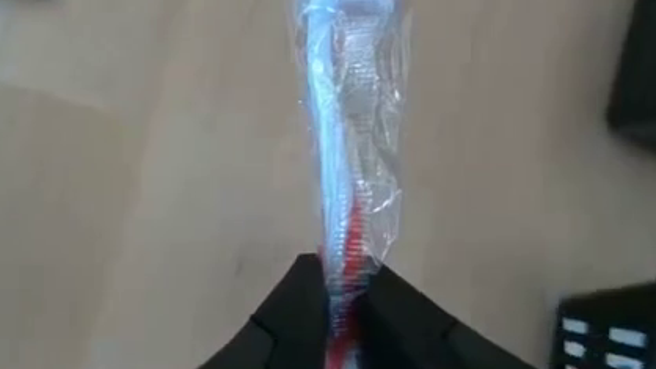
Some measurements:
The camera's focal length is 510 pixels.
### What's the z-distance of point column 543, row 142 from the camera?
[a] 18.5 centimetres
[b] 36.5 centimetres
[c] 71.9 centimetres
a

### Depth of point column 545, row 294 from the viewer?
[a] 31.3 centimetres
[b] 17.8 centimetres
b

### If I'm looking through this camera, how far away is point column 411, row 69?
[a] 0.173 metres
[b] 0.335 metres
a

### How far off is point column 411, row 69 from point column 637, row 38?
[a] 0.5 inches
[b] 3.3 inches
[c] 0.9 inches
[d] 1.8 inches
b

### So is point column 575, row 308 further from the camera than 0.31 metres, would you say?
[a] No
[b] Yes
a

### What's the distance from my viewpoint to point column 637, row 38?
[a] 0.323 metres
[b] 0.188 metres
b

